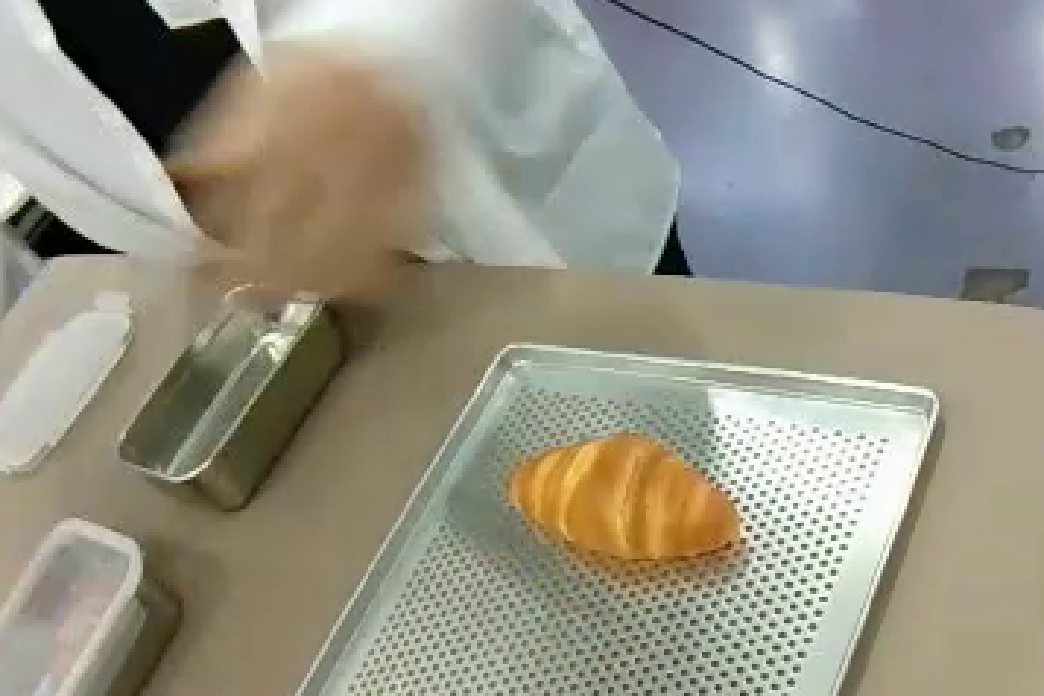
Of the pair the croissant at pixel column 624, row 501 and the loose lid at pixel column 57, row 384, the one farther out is the loose lid.
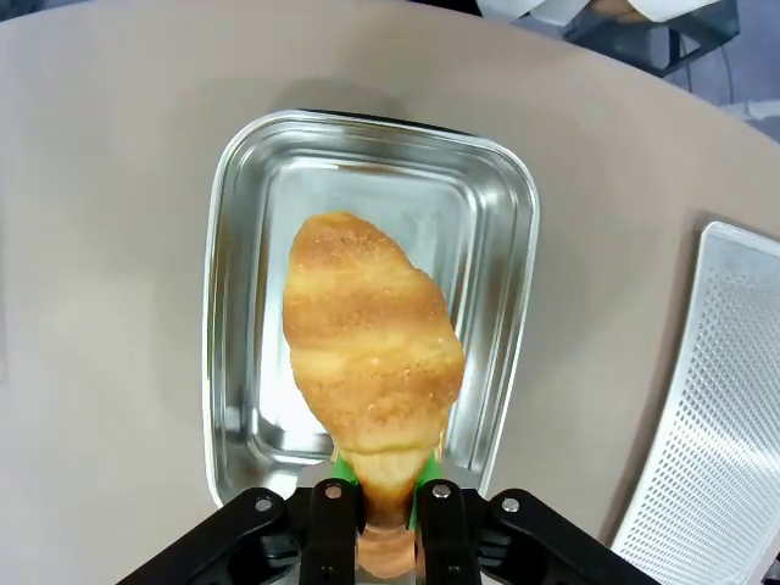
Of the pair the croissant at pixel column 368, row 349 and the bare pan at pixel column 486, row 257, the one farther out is the bare pan.
